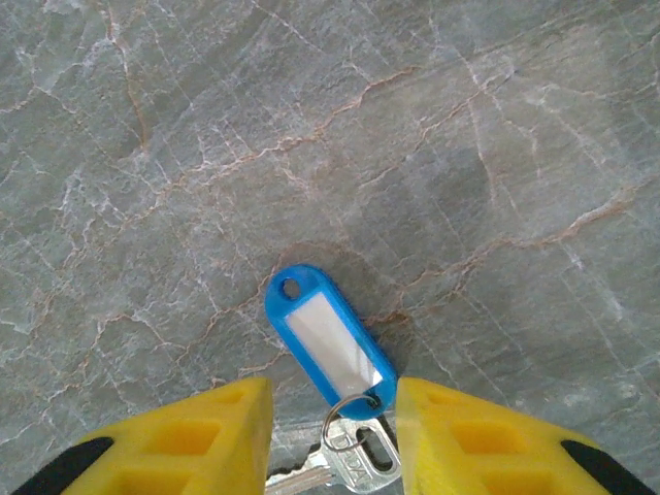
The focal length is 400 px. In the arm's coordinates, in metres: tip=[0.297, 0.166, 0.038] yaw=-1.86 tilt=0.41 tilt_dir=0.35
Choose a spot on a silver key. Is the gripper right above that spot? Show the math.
Silver key: pixel (349, 468)
Spot straight below the gripper: (355, 358)
Gap right in the image: about -0.002 m
Gap up in the image: about -0.036 m
Image right, in the arm's axes = (cos(yaw), sin(yaw)) = (cos(-1.86), sin(-1.86)) = (-0.285, -0.958)
Image up, in the arm's axes = (-sin(yaw), cos(yaw)) = (0.958, -0.285)
Move = gap right * image right + gap up * image up = -0.002 * (-0.285, -0.958) + (-0.036) * (0.958, -0.285) = (-0.034, 0.012) m
New position = tip + move = (0.297, 0.166) + (-0.034, 0.012) = (0.263, 0.178) m
Length of the move = sqrt((-0.034)^2 + 0.012^2) = 0.036 m
Lined up (within 0.02 m)? 0.036 >= 0.02, so no
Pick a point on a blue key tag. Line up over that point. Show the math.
Blue key tag: pixel (307, 311)
Spot straight below the gripper: (355, 358)
Gap right in the image: about -0.014 m
Gap up in the image: about 0.012 m
Image right, in the arm's axes = (cos(yaw), sin(yaw)) = (cos(-1.86), sin(-1.86)) = (-0.285, -0.958)
Image up, in the arm's axes = (-sin(yaw), cos(yaw)) = (0.958, -0.285)
Move = gap right * image right + gap up * image up = -0.014 * (-0.285, -0.958) + 0.012 * (0.958, -0.285) = (0.015, 0.010) m
New position = tip + move = (0.297, 0.166) + (0.015, 0.010) = (0.312, 0.176) m
Length of the move = sqrt(0.015^2 + 0.010^2) = 0.018 m
Already lined up (within 0.02 m)? 0.018 < 0.02, so yes
